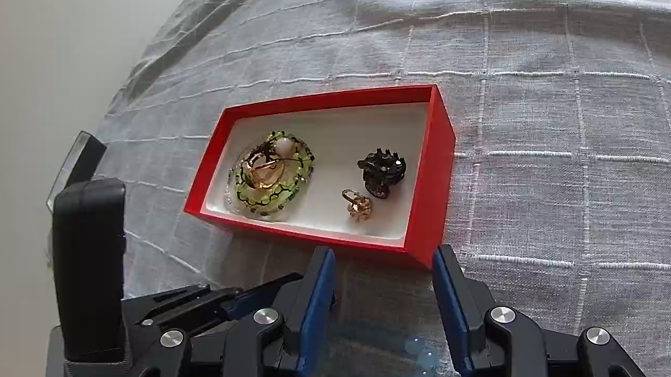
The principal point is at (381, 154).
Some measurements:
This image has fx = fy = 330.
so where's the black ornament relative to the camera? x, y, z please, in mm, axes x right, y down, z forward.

0, -1, 168

